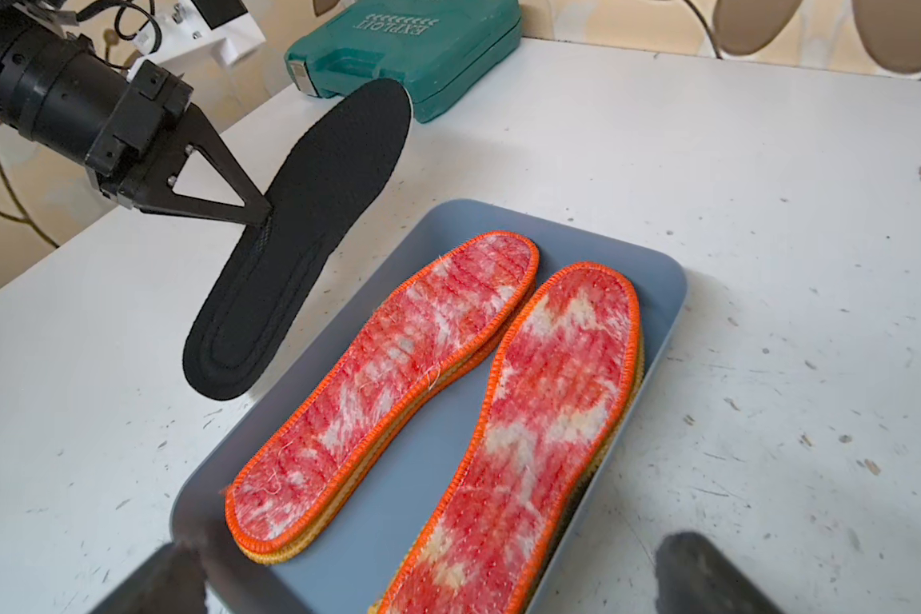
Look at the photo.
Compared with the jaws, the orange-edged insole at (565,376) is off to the right.
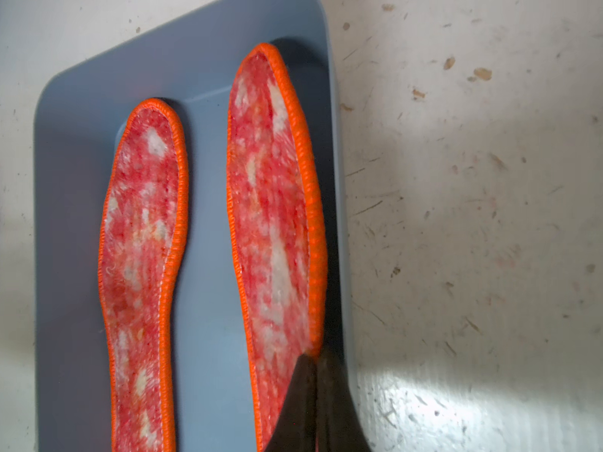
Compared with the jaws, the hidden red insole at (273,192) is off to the left.
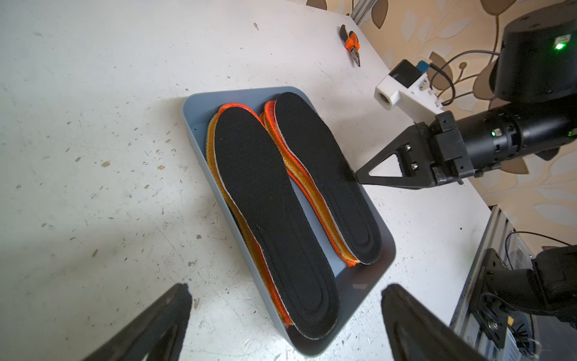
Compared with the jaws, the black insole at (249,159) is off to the left.
